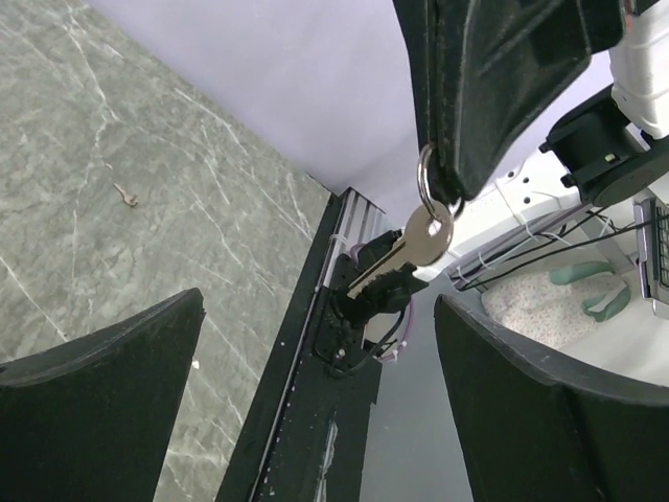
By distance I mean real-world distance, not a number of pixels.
The point at (490, 307) is how far from the point at (505, 408)? Tell me briefly.
Answer:
I get 0.837 meters.
Work out how far the point at (70, 395) is from the camera's viewpoint. Tell me briefly.
Answer:
0.076 meters, roughly.
Is it the case that the point at (490, 307) lies farther from the camera than the point at (231, 375)?
Answer:
Yes.
Work out how far the point at (153, 230) is from the camera's viewpoint. Tell me briefly.
Answer:
Close to 0.481 meters.
So how far away from us is the point at (505, 408) in this picture? Tell me briefly.
Answer:
It's about 0.087 meters away.
Which is closer to the camera if you compare the point at (130, 231) and the point at (455, 179)? Tell me briefly.
Answer:
The point at (455, 179).
